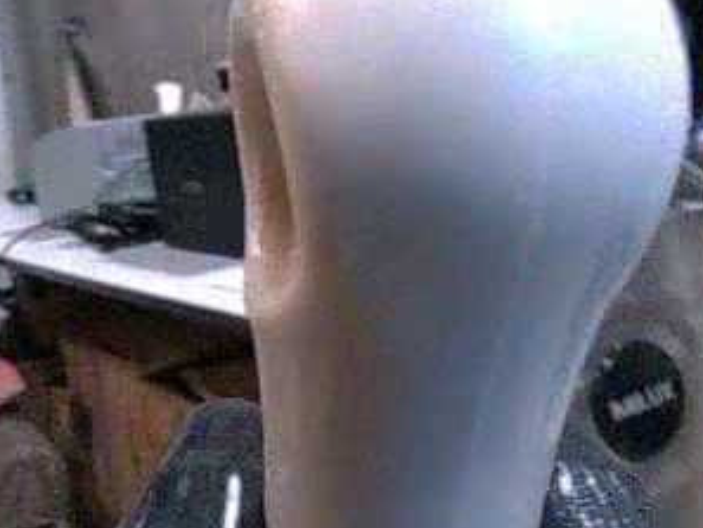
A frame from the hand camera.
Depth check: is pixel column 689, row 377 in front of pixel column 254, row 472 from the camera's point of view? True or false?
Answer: false
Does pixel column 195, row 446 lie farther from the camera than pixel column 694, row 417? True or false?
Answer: false
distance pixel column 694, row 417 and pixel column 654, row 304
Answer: about 10.8 cm
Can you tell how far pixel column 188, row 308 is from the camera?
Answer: about 99.7 cm
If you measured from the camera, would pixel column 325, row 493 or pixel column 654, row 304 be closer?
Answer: pixel column 325, row 493
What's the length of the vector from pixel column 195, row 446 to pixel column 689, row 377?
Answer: about 87.1 cm
